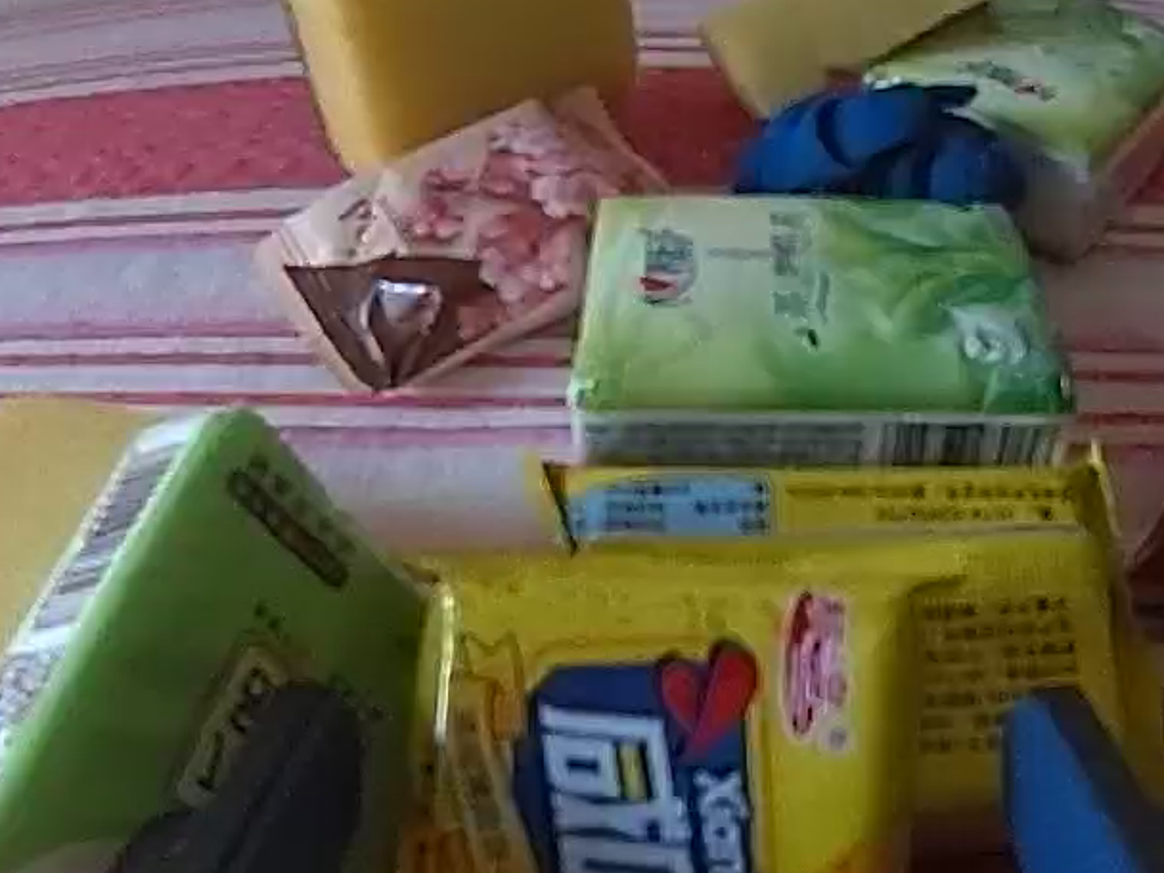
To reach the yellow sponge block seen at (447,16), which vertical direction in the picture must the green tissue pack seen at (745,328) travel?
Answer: Up
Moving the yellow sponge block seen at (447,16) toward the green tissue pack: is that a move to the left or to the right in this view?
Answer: Right
